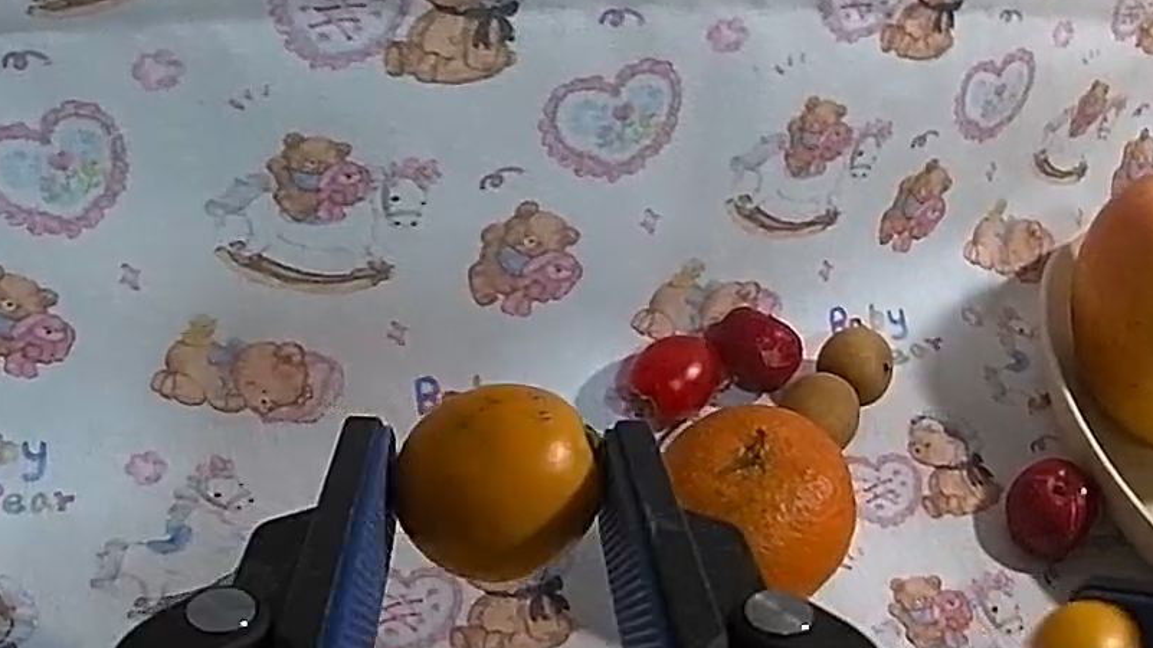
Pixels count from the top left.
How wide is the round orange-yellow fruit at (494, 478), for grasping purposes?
roughly 2.8 centimetres
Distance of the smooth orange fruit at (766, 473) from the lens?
roughly 17.9 centimetres
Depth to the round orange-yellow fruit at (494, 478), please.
roughly 10.6 centimetres
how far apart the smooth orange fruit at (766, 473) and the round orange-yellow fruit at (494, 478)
roughly 9.7 centimetres
